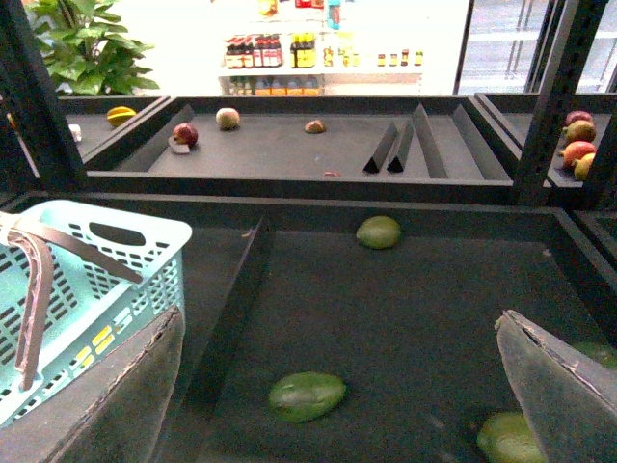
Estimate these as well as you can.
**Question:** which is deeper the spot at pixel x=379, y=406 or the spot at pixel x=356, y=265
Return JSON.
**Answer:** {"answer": "spot at pixel x=356, y=265"}

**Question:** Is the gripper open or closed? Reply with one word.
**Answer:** Open

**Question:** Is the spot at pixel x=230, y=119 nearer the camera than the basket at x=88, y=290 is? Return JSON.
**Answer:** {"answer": false}

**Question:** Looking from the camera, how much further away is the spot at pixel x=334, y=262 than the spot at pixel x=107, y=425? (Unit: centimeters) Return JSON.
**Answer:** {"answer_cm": 70.0}

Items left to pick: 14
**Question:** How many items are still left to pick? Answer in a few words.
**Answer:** 14 items

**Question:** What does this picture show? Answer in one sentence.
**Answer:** A robot's gripper reaches over a dark store display with a few green fruits or vegetables in it, next to a pale basket with a brown handle, with more produce and shelves of bottles behind.

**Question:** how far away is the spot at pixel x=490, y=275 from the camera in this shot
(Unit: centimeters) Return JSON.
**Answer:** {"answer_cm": 72.2}

